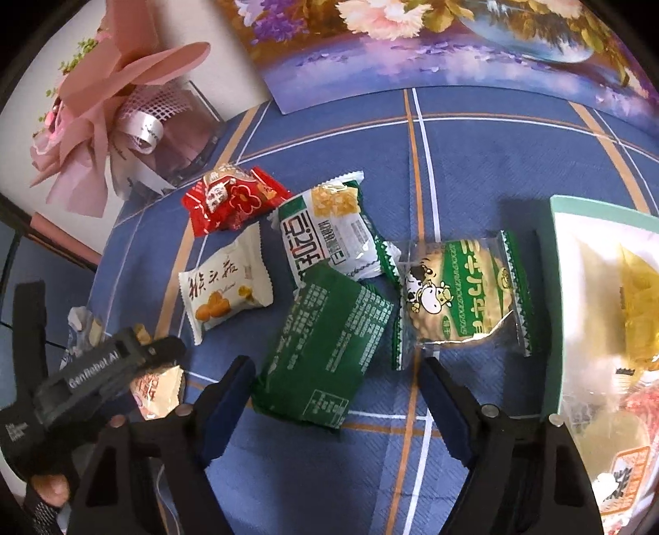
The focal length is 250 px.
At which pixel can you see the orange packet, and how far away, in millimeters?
[159, 391], 142 millimeters

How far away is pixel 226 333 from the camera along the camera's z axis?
0.557 feet

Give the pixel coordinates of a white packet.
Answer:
[225,292]

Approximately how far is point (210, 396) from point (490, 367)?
124 millimetres

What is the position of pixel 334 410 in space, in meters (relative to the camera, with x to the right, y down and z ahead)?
(0.000, 0.056, 0.107)

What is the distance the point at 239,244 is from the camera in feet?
0.576

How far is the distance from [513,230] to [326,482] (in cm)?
18.1

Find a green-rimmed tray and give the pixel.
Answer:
(554, 288)

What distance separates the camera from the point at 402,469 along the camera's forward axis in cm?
10.1

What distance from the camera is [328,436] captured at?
0.398 feet

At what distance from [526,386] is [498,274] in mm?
59

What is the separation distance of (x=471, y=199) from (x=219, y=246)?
0.201m

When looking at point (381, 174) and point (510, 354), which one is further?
point (381, 174)

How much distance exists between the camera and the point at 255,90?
0.932ft

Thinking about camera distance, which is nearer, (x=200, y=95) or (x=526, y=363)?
(x=526, y=363)

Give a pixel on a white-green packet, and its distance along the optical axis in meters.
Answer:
(330,235), 0.134 meters

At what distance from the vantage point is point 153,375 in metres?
0.141

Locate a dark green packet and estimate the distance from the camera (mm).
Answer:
[325, 350], 106 mm

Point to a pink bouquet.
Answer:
(115,119)

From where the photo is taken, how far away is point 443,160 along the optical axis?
15.3 centimetres

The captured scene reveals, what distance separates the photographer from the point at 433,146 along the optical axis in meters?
0.160

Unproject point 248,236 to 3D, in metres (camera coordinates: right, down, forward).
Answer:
(-0.062, -0.038, 0.174)

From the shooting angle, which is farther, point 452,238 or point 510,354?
point 452,238
